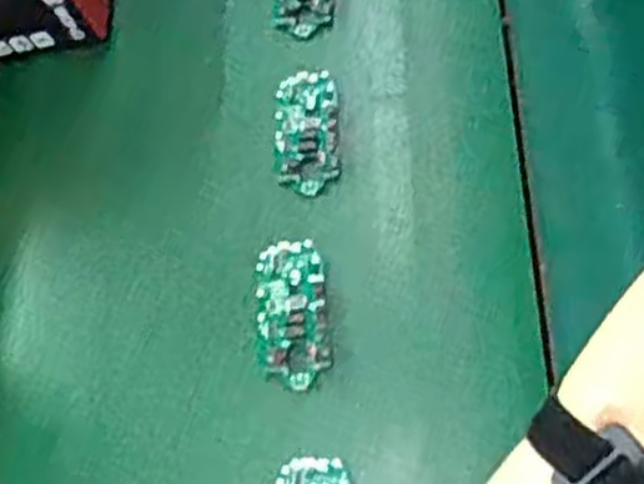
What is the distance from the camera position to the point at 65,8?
68.4cm

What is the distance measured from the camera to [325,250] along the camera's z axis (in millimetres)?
609

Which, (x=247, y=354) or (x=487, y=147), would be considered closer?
(x=247, y=354)

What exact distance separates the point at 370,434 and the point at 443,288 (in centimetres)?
10.6

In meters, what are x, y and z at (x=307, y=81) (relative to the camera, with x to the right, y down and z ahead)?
(-0.010, -0.116, 0.670)

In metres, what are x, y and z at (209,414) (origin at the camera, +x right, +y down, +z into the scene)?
(-0.072, 0.110, 0.595)

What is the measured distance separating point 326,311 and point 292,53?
210 mm

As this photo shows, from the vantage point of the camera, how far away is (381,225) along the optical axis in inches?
24.17

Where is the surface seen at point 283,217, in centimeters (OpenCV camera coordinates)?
(-2.6, -1.6, 62.9)

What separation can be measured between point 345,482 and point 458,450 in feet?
0.23

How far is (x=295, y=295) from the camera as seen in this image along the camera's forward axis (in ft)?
1.95

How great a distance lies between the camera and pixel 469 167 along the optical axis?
63.8 centimetres

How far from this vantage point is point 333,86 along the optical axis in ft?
2.17

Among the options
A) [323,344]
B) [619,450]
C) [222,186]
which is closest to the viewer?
[619,450]

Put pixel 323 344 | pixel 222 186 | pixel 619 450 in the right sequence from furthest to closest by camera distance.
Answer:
pixel 222 186 > pixel 323 344 > pixel 619 450

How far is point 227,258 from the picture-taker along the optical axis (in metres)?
0.62

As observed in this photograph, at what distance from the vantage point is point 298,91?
2.198 feet

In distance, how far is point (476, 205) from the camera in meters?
0.63

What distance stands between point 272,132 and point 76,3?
0.18 meters

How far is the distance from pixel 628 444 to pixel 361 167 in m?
0.32

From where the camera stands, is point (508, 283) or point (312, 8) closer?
point (508, 283)

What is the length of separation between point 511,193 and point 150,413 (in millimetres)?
282
